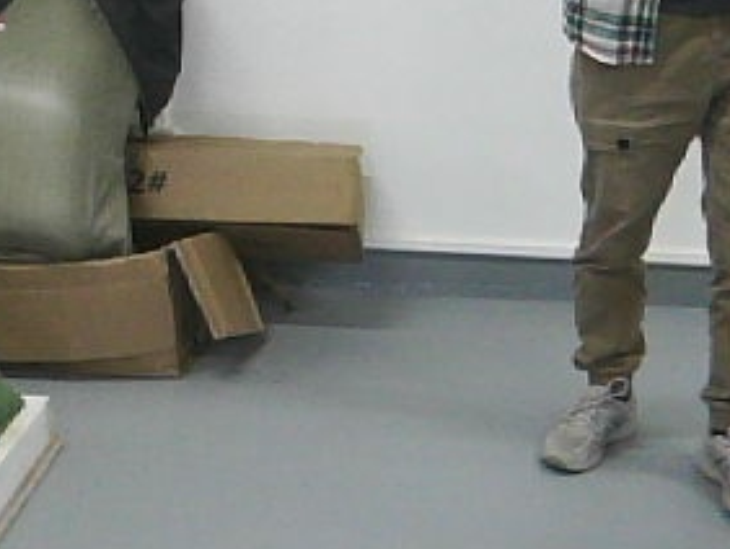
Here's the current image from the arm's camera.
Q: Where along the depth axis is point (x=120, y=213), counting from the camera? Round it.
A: 98 in
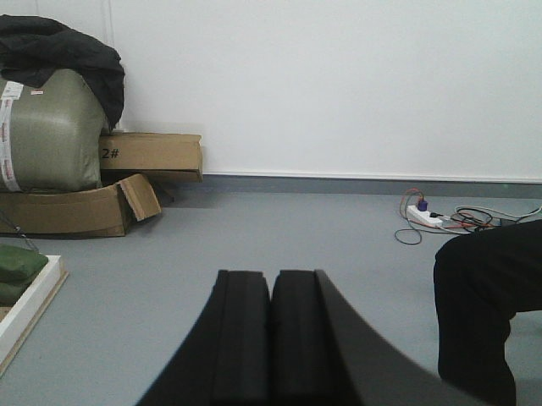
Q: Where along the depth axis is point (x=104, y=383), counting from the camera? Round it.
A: 48 in
